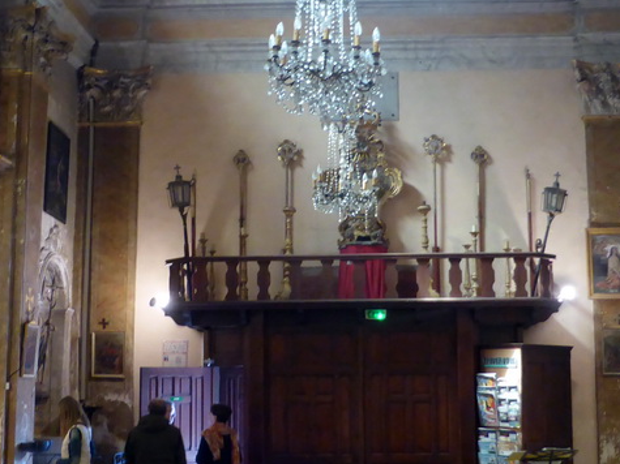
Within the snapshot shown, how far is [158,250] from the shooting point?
15198mm

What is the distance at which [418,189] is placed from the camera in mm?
15281

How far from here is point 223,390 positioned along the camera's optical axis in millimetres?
13885

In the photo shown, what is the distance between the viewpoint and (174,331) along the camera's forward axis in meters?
14.9

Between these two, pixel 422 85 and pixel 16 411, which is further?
pixel 422 85

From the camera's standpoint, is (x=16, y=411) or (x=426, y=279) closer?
(x=16, y=411)

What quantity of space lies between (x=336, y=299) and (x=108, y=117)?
14.5 ft

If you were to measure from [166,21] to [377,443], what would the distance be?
23.1ft

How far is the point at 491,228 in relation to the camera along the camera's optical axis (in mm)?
15144

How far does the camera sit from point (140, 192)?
605 inches

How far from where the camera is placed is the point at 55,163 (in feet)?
46.1

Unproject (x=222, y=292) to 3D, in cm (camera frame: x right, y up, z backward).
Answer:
(-124, -86, -1498)

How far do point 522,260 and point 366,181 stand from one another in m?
2.54

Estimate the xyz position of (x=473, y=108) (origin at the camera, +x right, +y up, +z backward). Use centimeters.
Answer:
(241, 182, -1544)

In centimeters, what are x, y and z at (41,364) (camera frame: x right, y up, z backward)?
(-348, -171, -1366)

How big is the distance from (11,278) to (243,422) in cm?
356

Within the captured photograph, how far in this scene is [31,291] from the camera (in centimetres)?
1252

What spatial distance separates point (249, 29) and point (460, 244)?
4484mm

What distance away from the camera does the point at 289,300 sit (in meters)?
13.7

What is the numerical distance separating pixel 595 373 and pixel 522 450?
2496 mm
